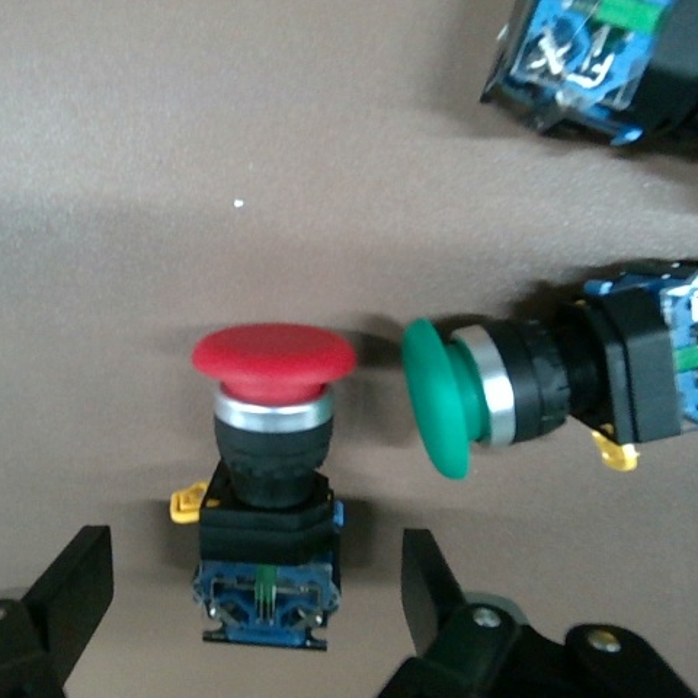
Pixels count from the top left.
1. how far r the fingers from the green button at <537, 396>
Approximately 9.3 cm.
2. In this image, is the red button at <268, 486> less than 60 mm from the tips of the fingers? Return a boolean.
True
